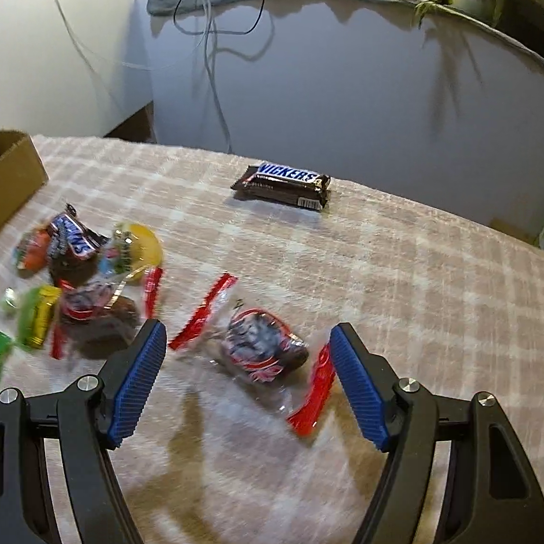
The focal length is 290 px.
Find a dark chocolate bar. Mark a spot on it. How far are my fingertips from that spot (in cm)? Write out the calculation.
Where the fingertips would meet: at (247, 331), depth ≈ 12.9 cm
Dark chocolate bar: at (289, 185), depth ≈ 22.4 cm
Forward = object depth - fingertip depth = 22.4 - 12.9 = 9.5 cm
Right of the fingertips ≈ 3.4 cm
Down from the fingertips ≈ -8.8 cm
Total distance = √(forward² + right² + down²) = √(9.5² + 3.4² + (-8.8)²) = 13.4 cm
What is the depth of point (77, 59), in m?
0.443
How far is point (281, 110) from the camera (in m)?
0.620
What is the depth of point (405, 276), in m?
0.186
